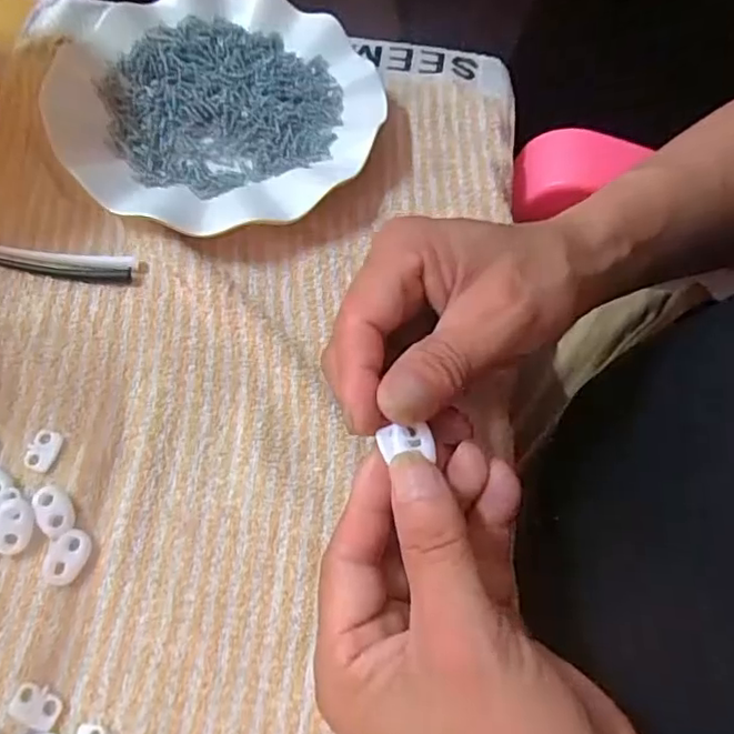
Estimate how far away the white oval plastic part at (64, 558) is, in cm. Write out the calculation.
Opposite edges: (67, 530), (67, 586)
Real size ≈ 2.3 cm
Size in pixels = 586 − 530 = 56 px
Focal length ≈ 640 px
Distance = focal length × real size / size in pixels = 640 × 2.3 / 56 = 26.3 cm
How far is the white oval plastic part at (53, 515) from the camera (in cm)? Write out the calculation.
Opposite edges: (53, 485), (53, 539)
Real size ≈ 2.3 cm
Size in pixels = 539 − 485 = 54 px
Distance = focal length × real size / size in pixels = 640 × 2.3 / 54 = 27.3 cm
